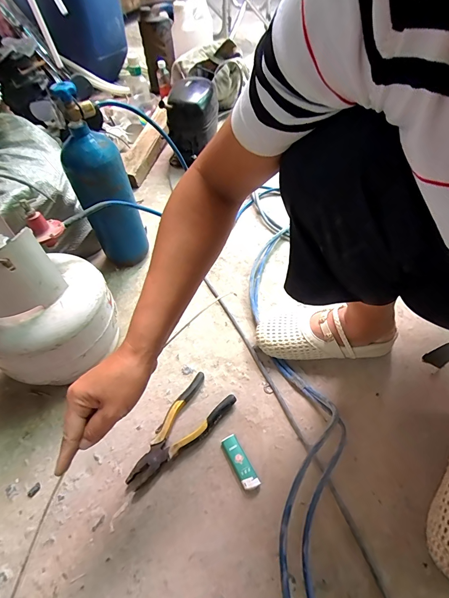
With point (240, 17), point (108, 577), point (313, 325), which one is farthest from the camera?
point (240, 17)

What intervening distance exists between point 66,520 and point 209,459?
0.21 meters

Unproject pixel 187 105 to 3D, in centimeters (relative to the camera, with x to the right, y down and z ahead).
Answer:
(-10.9, -56.9, 92.5)

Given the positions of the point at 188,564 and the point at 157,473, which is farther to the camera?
the point at 157,473

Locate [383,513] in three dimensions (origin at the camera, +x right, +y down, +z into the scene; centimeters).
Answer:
(22.3, 30.1, 44.0)

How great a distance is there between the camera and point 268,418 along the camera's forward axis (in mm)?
525

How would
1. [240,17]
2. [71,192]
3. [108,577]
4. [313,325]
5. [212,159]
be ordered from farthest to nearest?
[240,17], [71,192], [313,325], [108,577], [212,159]

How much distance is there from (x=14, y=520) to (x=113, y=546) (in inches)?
5.87

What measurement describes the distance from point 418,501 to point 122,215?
0.72 metres

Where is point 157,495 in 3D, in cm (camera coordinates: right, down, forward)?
(-9.7, 28.8, 46.0)

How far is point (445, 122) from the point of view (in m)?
0.17

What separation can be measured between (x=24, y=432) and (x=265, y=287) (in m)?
0.52

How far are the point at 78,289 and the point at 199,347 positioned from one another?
238 mm

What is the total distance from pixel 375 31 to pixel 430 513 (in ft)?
1.77

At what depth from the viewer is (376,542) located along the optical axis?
1.376 feet

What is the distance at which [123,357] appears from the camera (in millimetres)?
327

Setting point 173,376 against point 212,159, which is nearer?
point 212,159

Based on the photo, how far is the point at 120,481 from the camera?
469 mm

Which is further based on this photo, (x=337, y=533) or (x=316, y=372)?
(x=316, y=372)

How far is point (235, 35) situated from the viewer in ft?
5.57

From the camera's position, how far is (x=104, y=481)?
0.47m

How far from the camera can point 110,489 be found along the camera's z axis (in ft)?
1.52

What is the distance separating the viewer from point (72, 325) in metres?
0.47
